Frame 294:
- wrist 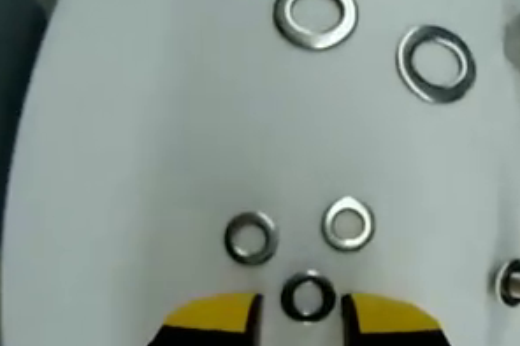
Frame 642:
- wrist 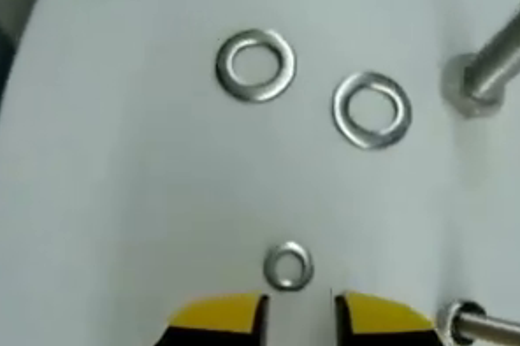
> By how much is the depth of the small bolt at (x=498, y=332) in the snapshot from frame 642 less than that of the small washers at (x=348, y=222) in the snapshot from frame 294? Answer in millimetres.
36
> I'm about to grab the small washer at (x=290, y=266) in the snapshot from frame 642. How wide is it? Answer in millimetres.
19
